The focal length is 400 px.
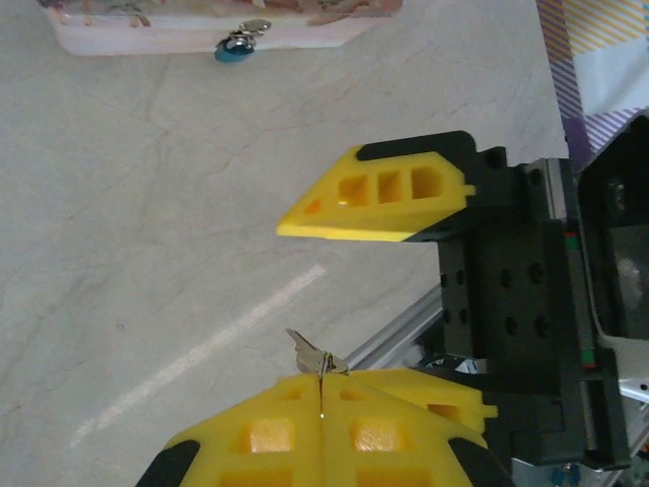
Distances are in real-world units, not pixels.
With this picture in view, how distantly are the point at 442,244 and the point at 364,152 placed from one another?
0.07 metres

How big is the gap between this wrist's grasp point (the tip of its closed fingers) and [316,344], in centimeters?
32.5

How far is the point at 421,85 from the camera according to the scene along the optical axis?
427 mm

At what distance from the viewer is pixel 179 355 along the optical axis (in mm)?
349

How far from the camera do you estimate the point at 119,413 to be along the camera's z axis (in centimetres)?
33.1

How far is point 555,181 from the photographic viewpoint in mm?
129

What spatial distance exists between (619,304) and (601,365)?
0.066 ft

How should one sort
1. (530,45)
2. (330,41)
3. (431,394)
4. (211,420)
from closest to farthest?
(211,420) → (431,394) → (330,41) → (530,45)

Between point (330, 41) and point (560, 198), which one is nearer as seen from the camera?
point (560, 198)

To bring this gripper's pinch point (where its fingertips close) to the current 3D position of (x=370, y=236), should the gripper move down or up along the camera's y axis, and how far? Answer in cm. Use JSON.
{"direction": "up", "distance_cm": 3.8}

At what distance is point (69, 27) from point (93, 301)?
0.19 metres

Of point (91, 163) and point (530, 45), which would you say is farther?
point (530, 45)

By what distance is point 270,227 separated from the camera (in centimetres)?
37.1

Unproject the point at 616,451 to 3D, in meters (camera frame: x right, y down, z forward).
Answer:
(0.084, 0.059, 0.112)

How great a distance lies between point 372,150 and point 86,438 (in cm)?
34.0

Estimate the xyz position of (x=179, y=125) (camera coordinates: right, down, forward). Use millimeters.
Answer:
(-113, -97, 323)

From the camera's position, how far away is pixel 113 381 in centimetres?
32.6

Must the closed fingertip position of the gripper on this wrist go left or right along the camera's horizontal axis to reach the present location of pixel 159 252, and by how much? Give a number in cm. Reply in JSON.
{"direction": "left", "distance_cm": 13.3}

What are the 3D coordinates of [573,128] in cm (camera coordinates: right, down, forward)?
(39.3, -17.9, 60.7)

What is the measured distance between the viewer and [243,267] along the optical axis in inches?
14.34

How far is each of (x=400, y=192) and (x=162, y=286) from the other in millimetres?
263

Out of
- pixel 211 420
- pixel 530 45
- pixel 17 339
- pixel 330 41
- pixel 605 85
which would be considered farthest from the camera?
pixel 605 85

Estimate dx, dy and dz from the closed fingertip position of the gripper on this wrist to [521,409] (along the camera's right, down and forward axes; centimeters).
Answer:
(5.7, 1.1, 1.9)

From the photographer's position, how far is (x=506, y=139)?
1.635 ft

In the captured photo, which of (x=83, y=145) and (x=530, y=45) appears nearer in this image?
(x=83, y=145)

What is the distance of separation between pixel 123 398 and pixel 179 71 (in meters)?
0.27

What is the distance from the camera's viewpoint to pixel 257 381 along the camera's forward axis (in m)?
0.39
